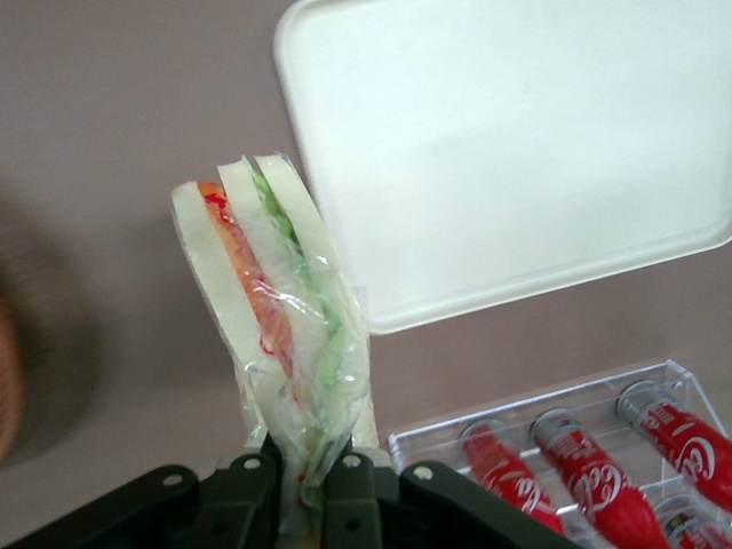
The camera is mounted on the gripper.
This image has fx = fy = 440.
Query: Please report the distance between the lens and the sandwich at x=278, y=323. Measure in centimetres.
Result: Somewhere near 14.5 cm.
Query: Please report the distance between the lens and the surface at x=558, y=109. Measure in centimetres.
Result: Somewhere near 35.7 cm.
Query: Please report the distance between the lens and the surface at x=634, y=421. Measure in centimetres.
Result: Somewhere near 45.4 cm.
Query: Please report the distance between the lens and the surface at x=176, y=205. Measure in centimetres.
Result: Somewhere near 17.3 cm.
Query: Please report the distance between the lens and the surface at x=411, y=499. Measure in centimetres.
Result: Somewhere near 10.4 cm.
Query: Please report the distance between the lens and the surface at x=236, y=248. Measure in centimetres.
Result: Somewhere near 15.9 cm.
